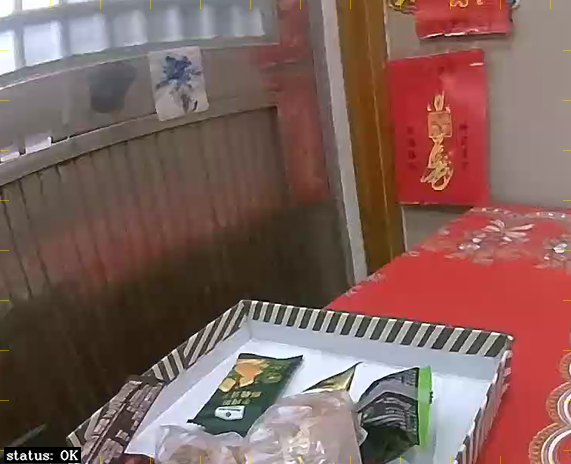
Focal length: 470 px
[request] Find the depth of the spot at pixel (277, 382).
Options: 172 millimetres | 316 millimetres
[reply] 316 millimetres
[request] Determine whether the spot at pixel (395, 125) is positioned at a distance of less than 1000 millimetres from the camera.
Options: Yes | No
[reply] Yes
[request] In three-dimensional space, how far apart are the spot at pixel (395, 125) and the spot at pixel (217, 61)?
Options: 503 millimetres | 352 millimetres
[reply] 352 millimetres
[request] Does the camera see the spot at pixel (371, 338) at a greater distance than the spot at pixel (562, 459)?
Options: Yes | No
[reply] Yes
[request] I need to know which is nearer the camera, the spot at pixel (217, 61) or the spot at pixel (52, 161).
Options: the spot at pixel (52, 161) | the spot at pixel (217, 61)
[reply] the spot at pixel (52, 161)
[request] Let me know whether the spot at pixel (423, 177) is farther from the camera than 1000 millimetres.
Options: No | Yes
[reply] No
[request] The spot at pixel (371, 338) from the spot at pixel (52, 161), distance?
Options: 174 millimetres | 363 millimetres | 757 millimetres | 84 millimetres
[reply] 363 millimetres
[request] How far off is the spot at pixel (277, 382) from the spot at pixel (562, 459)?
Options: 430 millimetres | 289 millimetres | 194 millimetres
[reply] 194 millimetres
